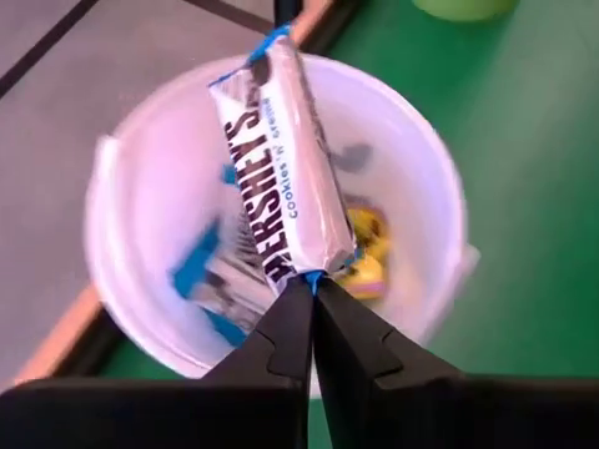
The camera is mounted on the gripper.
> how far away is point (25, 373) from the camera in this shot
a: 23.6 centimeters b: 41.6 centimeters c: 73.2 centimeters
a: 23.6 centimeters
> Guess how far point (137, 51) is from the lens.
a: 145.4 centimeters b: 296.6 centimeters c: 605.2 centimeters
a: 145.4 centimeters
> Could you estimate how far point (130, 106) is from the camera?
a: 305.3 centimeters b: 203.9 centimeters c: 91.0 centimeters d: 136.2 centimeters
d: 136.2 centimeters
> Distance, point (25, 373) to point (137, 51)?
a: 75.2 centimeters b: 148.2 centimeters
b: 148.2 centimeters
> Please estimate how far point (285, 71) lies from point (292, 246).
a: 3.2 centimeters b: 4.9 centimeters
b: 4.9 centimeters
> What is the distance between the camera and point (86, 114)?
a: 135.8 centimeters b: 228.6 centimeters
a: 135.8 centimeters
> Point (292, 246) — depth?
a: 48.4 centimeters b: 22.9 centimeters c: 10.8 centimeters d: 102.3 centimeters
c: 10.8 centimeters
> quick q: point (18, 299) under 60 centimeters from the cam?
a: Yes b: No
b: No
